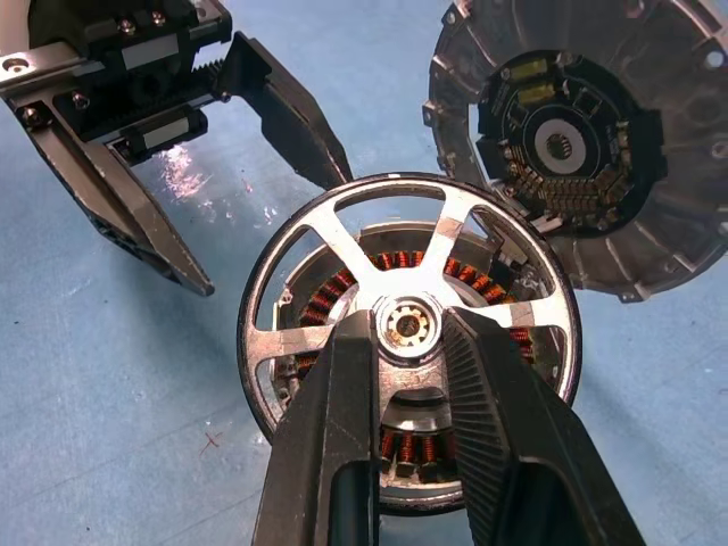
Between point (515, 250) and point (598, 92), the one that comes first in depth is point (598, 92).
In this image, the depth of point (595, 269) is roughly 132 millimeters.
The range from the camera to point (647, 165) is 106 millimeters.
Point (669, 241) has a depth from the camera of 110 millimeters.
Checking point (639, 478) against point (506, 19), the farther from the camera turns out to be point (639, 478).
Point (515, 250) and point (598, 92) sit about 51 millimeters from each other.
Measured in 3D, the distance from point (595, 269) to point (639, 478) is 78 millimeters.
